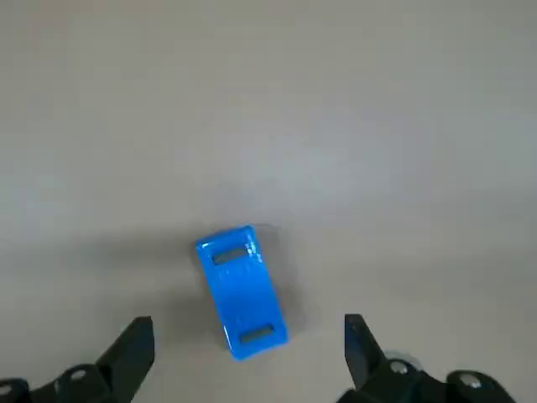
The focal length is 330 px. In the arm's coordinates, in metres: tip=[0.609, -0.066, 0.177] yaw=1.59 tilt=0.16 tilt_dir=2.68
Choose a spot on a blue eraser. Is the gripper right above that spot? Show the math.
Blue eraser: pixel (230, 255)
Where the gripper would land: (249, 268)
Offset right in the picture ≈ -0.018 m
Offset up in the picture ≈ 0.010 m
Picture right, in the arm's axes = (cos(yaw), sin(yaw)) = (cos(1.59), sin(1.59)) = (-0.019, 1.000)
Picture up, in the arm's axes = (-sin(yaw), cos(yaw)) = (-1.000, -0.019)
Move = offset right × picture right + offset up × picture up = -0.018 × (-0.019, 1.000) + 0.010 × (-1.000, -0.019) = (-0.010, -0.018) m
New position = tip + move = (0.609, -0.066) + (-0.010, -0.018) = (0.599, -0.084) m
Distance to move = √((-0.010)² + (-0.018)²) = 0.021 m
Lined up (within 0.02 m)? 0.021 ≥ 0.02, so no
